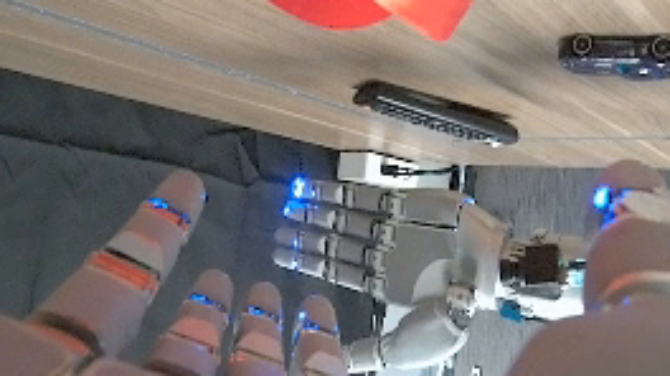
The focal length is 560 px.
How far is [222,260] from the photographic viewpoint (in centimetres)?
95.7

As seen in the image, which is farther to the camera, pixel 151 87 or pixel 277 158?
pixel 277 158

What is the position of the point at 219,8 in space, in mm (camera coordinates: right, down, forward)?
(-72, -102, 377)

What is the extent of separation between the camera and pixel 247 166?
0.956 m

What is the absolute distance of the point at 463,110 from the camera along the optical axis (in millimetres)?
545

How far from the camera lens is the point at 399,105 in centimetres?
50.2

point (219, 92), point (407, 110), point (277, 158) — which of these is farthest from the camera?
point (277, 158)

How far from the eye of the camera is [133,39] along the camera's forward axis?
468 millimetres

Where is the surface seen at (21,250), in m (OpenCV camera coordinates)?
(-0.410, 0.079, 0.765)

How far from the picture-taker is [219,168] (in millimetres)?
927

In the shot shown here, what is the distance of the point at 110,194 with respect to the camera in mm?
826

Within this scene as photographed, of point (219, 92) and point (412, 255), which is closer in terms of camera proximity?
point (412, 255)

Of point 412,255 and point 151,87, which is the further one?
point 151,87

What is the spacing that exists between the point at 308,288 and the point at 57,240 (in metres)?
0.442

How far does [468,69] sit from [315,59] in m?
0.118

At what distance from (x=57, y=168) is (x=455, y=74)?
0.572 meters

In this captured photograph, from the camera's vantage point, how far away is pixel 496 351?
2.064 meters

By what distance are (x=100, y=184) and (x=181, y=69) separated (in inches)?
13.38

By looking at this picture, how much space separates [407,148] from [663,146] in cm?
36.5

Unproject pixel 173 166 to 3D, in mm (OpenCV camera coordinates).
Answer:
(-242, -26, 880)

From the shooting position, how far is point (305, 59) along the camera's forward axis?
1.508ft

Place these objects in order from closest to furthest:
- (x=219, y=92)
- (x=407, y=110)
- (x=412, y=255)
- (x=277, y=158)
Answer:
(x=412, y=255) < (x=407, y=110) < (x=219, y=92) < (x=277, y=158)

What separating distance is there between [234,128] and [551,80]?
1.978ft
